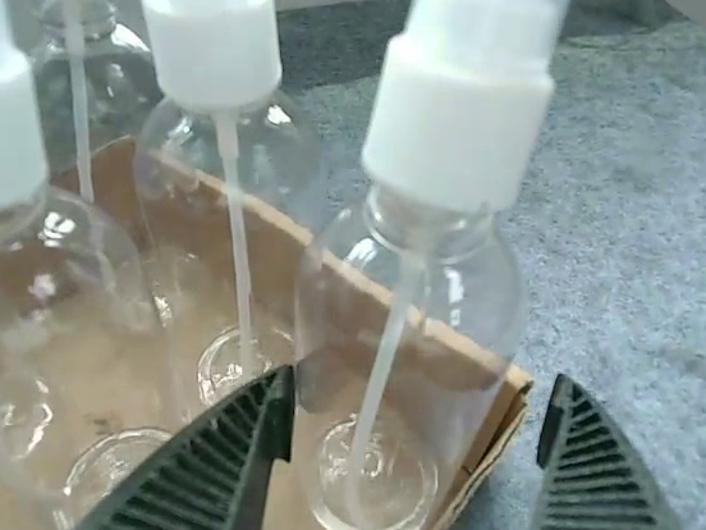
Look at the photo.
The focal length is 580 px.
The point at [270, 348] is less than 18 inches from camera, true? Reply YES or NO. YES
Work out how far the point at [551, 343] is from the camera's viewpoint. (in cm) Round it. 20 centimeters
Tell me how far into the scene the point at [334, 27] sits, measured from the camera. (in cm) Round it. 36 centimeters
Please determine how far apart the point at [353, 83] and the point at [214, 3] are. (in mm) 231 millimeters
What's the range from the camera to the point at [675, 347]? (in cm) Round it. 20 centimeters
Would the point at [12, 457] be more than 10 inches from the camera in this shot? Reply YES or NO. NO
